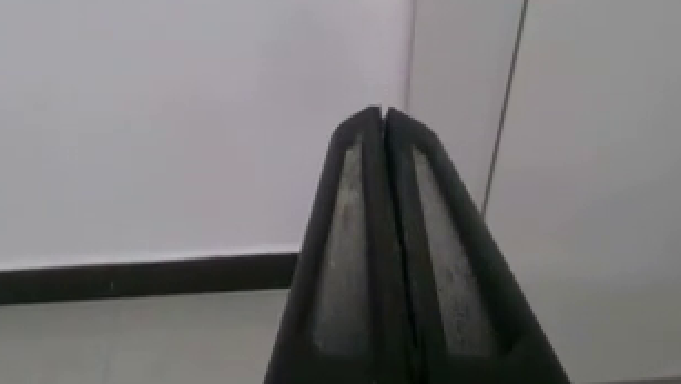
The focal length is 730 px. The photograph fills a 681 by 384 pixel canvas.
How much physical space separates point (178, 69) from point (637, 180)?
41.7cm

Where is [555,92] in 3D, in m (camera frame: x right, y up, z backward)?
(0.126, 0.059, -0.429)

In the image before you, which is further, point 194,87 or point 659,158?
point 194,87

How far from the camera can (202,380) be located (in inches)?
32.83

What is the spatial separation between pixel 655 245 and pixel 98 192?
55.1 centimetres

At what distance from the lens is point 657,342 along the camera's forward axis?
2.197 ft

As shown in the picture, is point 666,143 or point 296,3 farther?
point 296,3

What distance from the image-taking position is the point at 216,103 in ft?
2.357

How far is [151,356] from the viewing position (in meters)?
0.853

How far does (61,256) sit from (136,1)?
1.171 ft

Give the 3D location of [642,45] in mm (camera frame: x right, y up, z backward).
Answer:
(172, 84, -414)

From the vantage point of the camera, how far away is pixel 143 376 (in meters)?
0.836

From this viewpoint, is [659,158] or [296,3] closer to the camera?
[659,158]

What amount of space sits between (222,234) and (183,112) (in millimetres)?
184

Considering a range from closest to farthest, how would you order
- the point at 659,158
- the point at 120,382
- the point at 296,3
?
the point at 659,158
the point at 296,3
the point at 120,382

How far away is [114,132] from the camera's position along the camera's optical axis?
729 millimetres

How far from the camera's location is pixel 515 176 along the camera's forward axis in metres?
0.474

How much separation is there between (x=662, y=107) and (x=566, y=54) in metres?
0.088

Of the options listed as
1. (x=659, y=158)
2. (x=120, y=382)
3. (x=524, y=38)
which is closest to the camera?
(x=524, y=38)

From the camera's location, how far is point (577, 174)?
485 millimetres

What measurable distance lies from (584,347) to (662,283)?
3.74 inches

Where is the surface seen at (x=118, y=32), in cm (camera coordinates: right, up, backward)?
(-20.2, 14.5, -65.1)

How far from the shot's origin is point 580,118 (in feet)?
1.470
